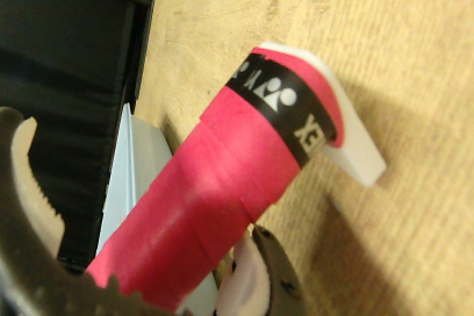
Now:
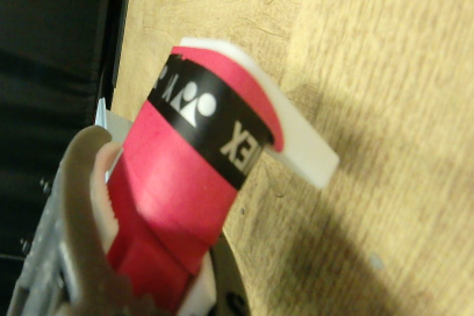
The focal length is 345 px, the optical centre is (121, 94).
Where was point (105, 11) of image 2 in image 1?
[129, 27]
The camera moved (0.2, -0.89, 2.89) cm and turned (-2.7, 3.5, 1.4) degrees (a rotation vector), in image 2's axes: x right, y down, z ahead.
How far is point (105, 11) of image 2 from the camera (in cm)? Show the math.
Match in image 1: (129, 27)
Lens distortion: small
Without the rotation = (129, 27) rotated by (2.7, -3.5, -1.4) degrees = (106, 10)
Shift in x = 106 - 105 = 1 px, too small to triangulate
Depth: about 69.4 cm
